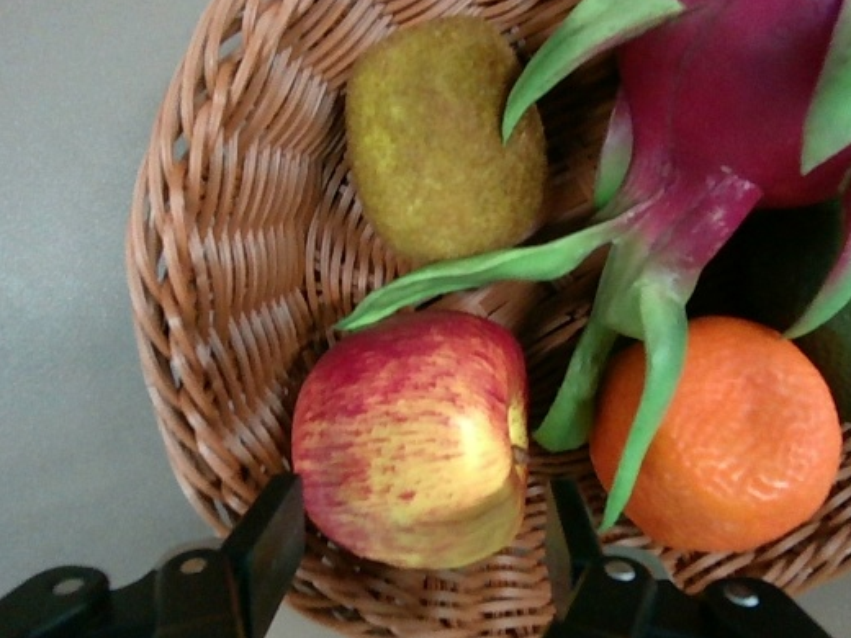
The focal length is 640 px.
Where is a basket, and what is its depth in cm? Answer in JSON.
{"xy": [252, 247], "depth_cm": 18.0}
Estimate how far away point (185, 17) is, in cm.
20.6
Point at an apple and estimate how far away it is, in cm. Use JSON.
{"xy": [409, 432], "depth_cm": 15.3}
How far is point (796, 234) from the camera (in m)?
0.184
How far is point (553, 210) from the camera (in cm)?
22.4
